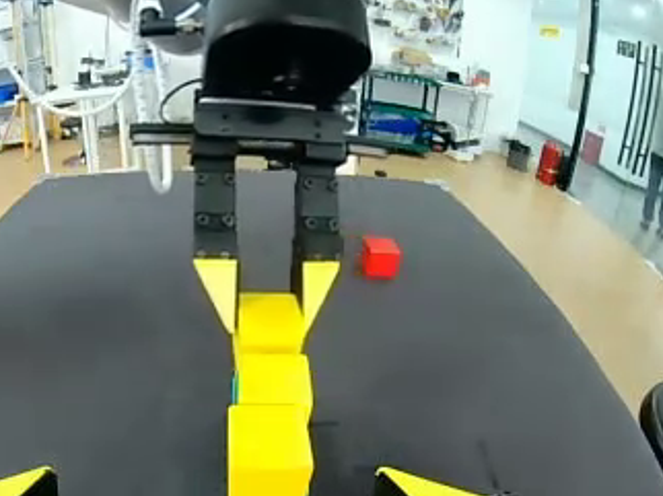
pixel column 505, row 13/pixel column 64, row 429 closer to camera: Pixel column 64, row 429.
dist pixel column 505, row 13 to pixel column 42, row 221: 5.113 m.
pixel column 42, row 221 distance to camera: 0.464 m.
